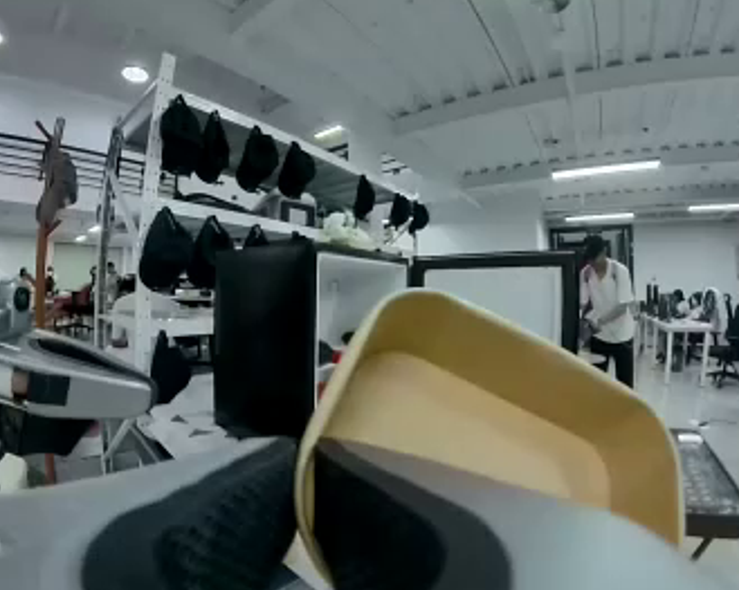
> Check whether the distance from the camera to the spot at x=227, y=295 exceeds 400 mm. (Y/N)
Y
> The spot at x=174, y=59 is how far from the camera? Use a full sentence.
The scene depth at the spot at x=174, y=59 is 946 mm.
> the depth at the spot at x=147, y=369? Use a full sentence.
In camera coordinates, the spot at x=147, y=369 has a depth of 932 mm.
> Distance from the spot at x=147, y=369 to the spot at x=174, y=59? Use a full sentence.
In the real scene, the spot at x=174, y=59 and the spot at x=147, y=369 are separated by 1124 mm, point to point.
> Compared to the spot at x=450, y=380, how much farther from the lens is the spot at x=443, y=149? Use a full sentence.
Relative to the spot at x=450, y=380, the spot at x=443, y=149 is further back by 3802 mm.
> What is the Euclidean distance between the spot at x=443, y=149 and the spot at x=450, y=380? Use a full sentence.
The 3D distance between the spot at x=443, y=149 and the spot at x=450, y=380 comes to 4305 mm.
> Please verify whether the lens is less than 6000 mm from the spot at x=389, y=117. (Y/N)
Y
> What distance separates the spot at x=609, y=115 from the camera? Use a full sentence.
The camera is separated from the spot at x=609, y=115 by 2955 mm.
